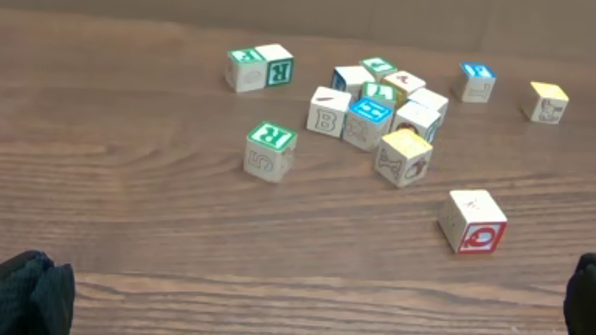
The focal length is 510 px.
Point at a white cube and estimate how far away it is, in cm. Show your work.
Location: (544, 101)
Endpoints: (543, 121), (547, 84)
Span in the image = √((547 − 543)² + (121 − 84)²) = 37 px
Actual span ≈ 3.7 cm
Distance from the camera = focal length × actual span ÷ span in the image = 510 × 3.7 ÷ 37 = 51.0 cm
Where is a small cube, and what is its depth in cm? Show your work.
Location: (402, 157)
Endpoints: (380, 140), (424, 173)
Span in the image = √((424 − 380)² + (173 − 140)²) = 55 px
Actual span ≈ 4.4 cm
Distance from the camera = focal length × actual span ÷ span in the image = 510 × 4.4 ÷ 55 = 40.8 cm
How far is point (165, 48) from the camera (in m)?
0.544
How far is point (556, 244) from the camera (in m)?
0.360
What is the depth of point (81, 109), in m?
0.425
